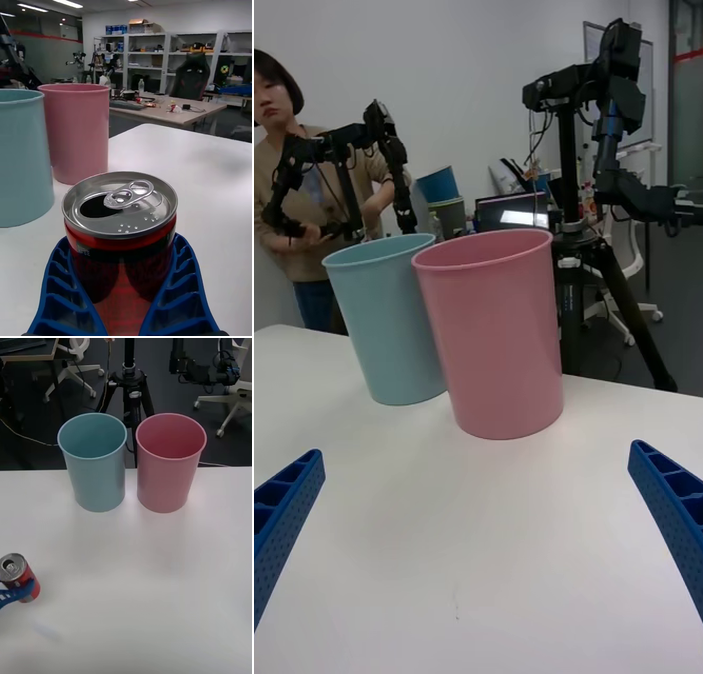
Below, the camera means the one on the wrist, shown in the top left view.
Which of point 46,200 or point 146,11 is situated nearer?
point 46,200

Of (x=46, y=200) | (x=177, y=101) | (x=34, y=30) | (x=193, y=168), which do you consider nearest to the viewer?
(x=46, y=200)

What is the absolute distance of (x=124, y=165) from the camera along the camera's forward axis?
2.057ft

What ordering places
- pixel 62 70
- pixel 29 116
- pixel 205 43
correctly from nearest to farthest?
1. pixel 29 116
2. pixel 205 43
3. pixel 62 70

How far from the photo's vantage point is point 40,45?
258.65 inches

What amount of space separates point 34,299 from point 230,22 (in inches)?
279.65

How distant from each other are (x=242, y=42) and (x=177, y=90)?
3.827 metres

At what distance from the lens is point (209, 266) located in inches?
12.54

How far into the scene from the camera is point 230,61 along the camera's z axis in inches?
126.97

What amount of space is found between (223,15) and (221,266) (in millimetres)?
7041

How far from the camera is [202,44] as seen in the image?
590.9 cm

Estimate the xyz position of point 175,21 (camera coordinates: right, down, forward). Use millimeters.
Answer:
(1505, -4406, 6072)

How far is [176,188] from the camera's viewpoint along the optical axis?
0.516m

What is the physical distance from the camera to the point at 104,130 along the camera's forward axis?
49.4 cm

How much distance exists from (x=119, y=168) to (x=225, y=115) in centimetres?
581.8

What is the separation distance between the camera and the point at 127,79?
7386 mm

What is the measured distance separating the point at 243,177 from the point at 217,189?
0.402ft

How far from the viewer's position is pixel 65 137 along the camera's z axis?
453 mm

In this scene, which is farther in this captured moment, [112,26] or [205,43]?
[112,26]

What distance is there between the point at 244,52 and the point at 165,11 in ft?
8.715

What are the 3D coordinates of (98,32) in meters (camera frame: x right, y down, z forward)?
(-0.960, -4.966, 7.402)

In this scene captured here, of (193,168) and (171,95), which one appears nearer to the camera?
(193,168)

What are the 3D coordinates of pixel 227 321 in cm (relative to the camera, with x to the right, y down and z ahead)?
(12.5, 18.7, 25.1)
